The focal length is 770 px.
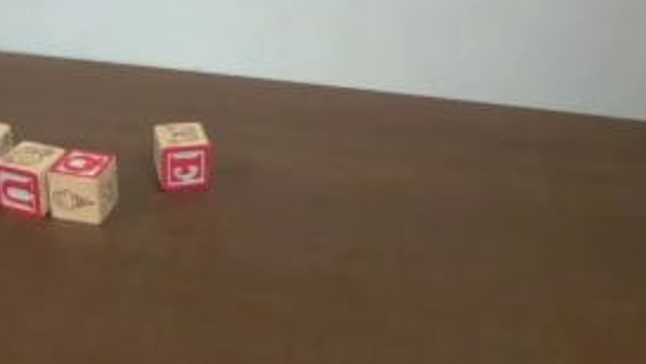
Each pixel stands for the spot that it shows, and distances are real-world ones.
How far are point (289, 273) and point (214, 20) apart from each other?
0.914 ft

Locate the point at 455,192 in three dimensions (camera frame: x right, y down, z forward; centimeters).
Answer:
(8.2, 0.6, 49.1)

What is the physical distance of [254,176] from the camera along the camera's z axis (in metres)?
0.487

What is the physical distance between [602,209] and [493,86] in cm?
15.8

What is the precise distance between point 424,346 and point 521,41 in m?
0.307

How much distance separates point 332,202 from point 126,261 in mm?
131

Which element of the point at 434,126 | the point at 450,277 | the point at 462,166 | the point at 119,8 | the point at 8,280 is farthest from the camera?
the point at 119,8

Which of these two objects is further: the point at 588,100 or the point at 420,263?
the point at 588,100

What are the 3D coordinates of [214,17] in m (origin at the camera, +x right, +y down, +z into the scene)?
(-0.087, -0.132, 0.605)

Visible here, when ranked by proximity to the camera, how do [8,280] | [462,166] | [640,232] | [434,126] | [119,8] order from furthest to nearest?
[119,8], [434,126], [462,166], [640,232], [8,280]

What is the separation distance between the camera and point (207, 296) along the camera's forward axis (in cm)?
38.1

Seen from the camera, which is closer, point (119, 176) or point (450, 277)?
point (450, 277)

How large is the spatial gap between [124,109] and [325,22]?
170 mm

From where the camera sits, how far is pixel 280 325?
36.7cm

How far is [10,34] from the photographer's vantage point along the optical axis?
2.059ft

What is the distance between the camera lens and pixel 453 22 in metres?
0.588

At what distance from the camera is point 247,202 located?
45.8cm

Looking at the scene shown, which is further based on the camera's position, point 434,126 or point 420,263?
point 434,126

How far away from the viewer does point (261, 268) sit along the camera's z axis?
1.327ft

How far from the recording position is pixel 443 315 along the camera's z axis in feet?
1.266

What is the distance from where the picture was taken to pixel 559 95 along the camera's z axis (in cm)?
60.9

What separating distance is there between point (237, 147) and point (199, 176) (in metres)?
0.058

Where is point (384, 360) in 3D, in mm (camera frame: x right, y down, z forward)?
(27, 81, 353)
